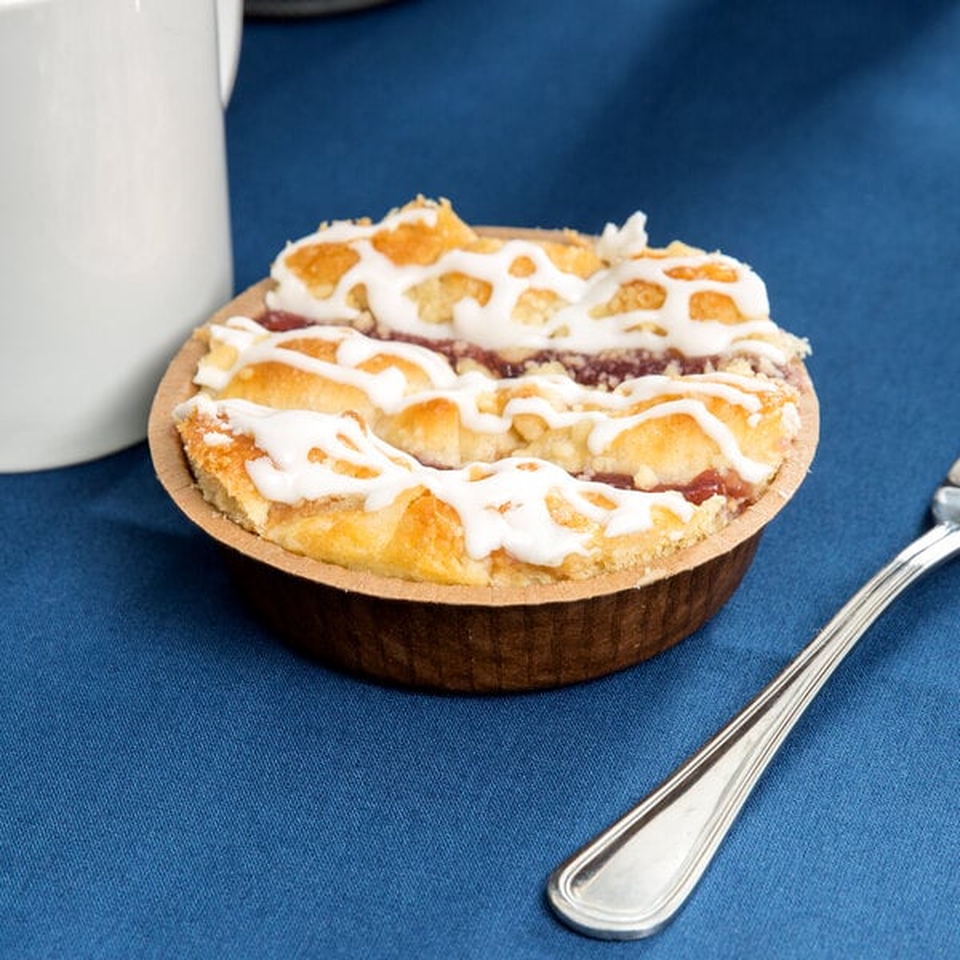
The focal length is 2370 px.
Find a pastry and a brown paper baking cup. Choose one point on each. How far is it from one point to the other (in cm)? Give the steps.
Pastry: at (492, 400), depth ≈ 45.2 cm
Brown paper baking cup: at (471, 615), depth ≈ 40.8 cm
Gap across the image ≈ 3.9 cm
Depth gap = 45.2 - 40.8 = 4.4 cm
Straight-line distance = √(gap across the image² + depth gap²) = √(3.9² + 4.4²) = 5.9 cm
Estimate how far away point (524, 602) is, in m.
0.405
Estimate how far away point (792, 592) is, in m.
0.455
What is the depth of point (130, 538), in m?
0.469
